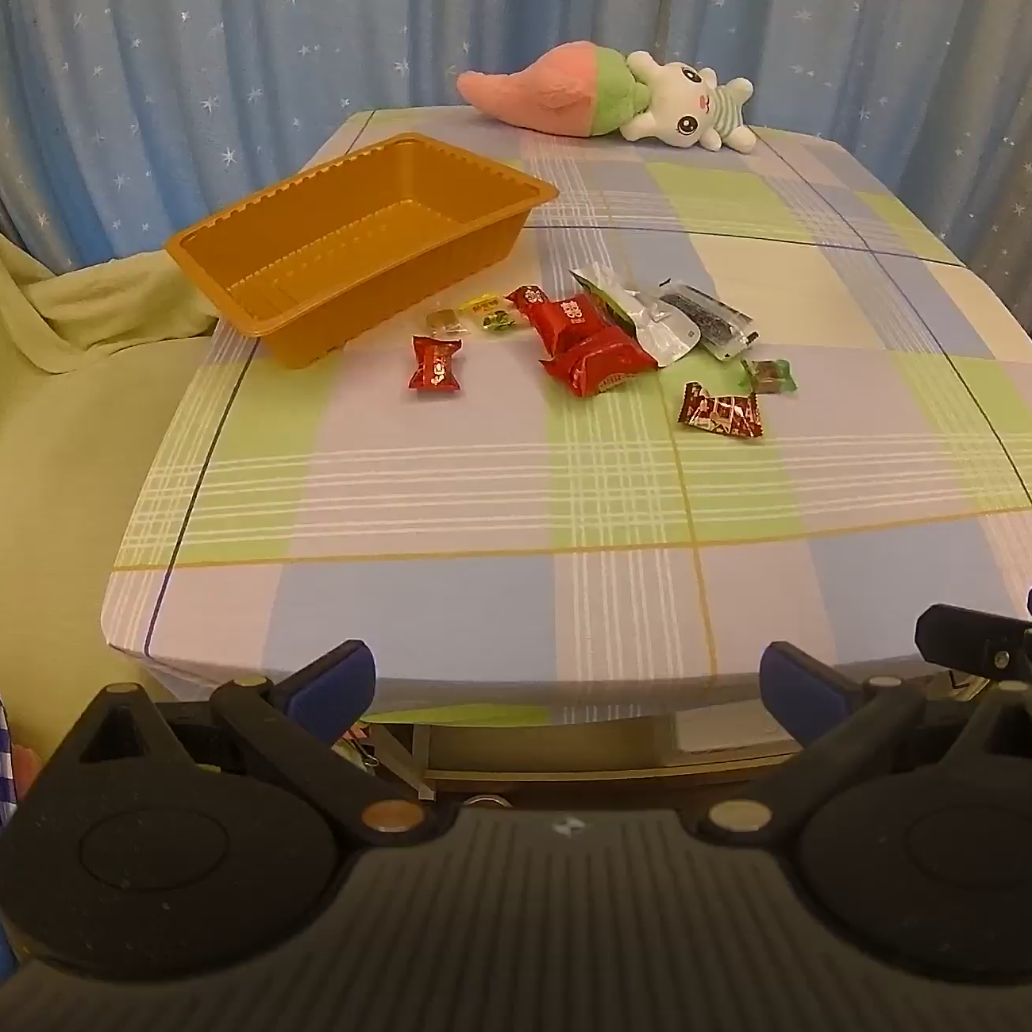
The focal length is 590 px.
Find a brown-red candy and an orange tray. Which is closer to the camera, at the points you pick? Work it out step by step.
Brown-red candy: at (722, 411), depth ≈ 36.3 cm
Orange tray: at (210, 247), depth ≈ 40.5 cm
Depths: 36.3 < 40.5
Closer: brown-red candy
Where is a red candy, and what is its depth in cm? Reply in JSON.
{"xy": [434, 363], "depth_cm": 36.8}
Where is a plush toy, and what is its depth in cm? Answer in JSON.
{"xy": [607, 92], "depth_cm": 58.6}
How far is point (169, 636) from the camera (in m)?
0.262
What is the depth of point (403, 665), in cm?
27.0
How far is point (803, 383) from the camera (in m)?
0.408
